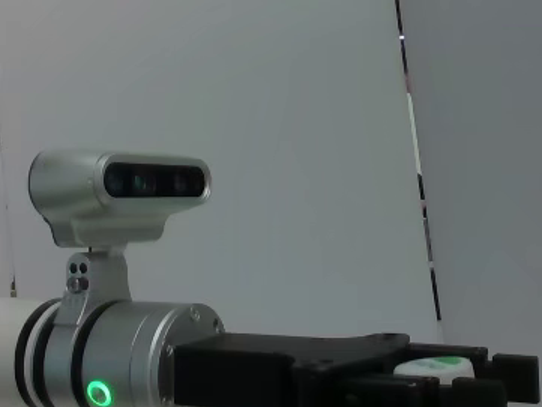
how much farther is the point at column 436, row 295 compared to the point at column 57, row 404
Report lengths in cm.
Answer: Approx. 51.8 cm
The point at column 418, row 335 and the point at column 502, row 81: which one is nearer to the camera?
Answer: The point at column 502, row 81
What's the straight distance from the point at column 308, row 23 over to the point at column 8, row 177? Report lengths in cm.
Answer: Approx. 32.8 cm
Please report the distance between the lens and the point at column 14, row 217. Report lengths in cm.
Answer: Approx. 82.8 cm
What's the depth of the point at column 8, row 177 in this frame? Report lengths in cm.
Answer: Approx. 82.9 cm
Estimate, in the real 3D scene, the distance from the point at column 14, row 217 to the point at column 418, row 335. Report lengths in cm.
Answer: Approx. 41.4 cm
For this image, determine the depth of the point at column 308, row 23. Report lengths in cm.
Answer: Approx. 91.8 cm
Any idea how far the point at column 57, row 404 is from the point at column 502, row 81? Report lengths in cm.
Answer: Approx. 52.4 cm
